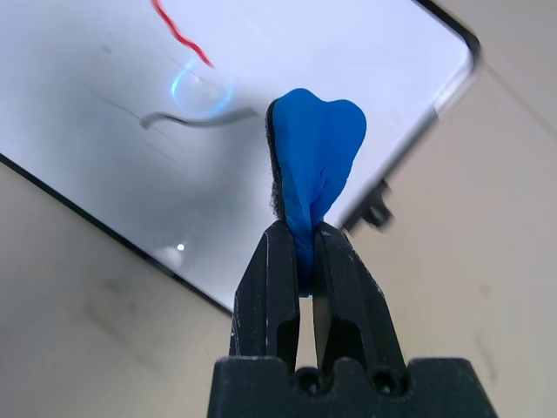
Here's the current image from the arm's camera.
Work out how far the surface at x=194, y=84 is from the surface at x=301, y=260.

4.6 in

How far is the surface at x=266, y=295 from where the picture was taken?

3.4 in

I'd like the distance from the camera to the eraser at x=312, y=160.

4.6 in

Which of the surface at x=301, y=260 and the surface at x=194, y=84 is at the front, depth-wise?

the surface at x=301, y=260

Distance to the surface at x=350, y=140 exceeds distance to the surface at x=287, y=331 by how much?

1.7 in

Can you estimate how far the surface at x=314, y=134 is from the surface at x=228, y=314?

5.3 in

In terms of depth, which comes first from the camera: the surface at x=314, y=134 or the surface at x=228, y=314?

the surface at x=314, y=134

